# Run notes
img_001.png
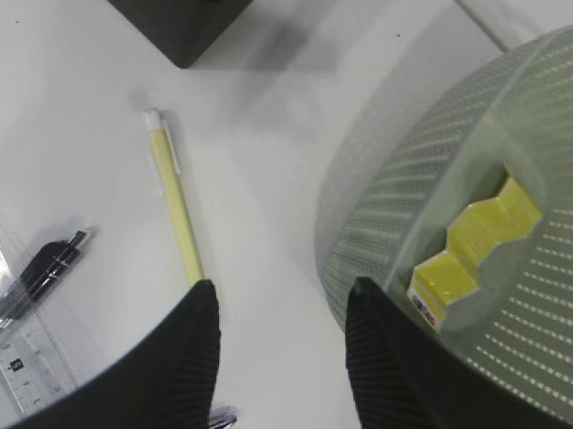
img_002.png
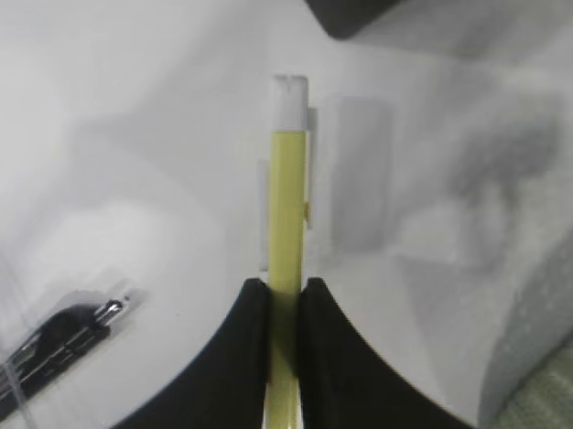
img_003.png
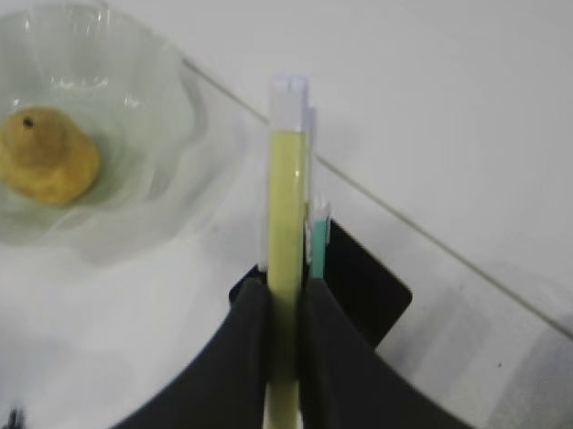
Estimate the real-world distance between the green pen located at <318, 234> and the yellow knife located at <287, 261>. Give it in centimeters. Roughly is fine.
They're about 15 cm apart.

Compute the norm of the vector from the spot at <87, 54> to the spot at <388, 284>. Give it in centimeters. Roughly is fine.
Best guess: 33 cm.

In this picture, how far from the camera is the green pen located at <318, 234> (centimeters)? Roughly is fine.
Maybe 26 cm.

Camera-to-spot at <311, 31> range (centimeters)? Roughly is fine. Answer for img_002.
Its depth is about 13 cm.

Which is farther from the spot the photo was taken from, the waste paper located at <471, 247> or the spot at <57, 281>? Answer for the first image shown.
The waste paper located at <471, 247>, I'd say.

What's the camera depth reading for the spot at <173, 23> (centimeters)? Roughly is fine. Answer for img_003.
It's roughly 47 cm from the lens.

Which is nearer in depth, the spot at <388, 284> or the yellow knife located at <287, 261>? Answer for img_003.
The yellow knife located at <287, 261>, by the look of it.

